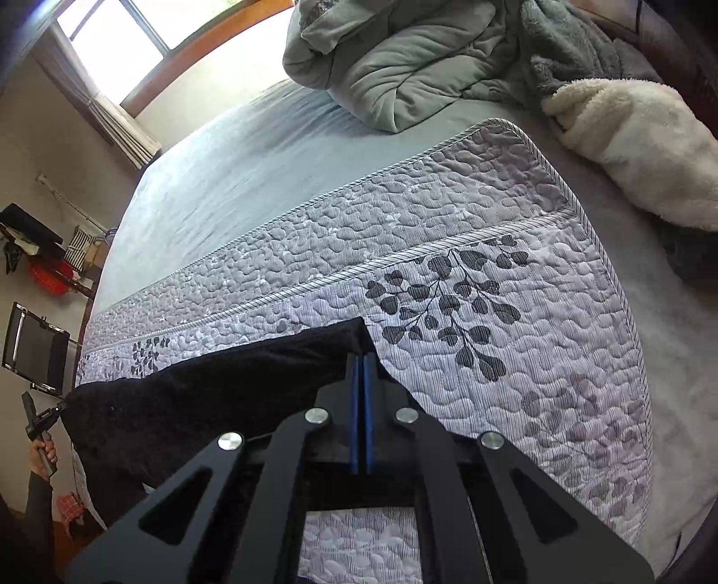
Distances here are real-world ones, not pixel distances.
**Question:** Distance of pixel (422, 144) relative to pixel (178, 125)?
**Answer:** 74.6 in

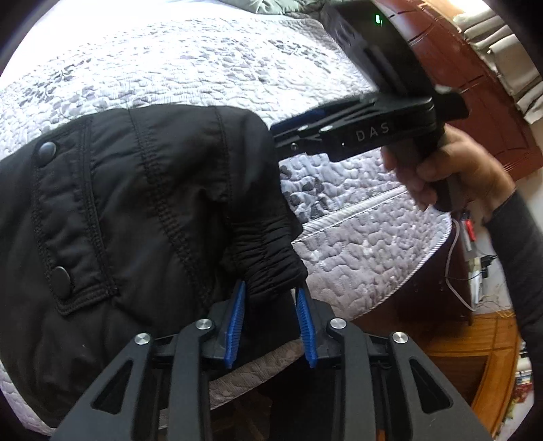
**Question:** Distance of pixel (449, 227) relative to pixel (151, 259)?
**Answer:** 22.9 in

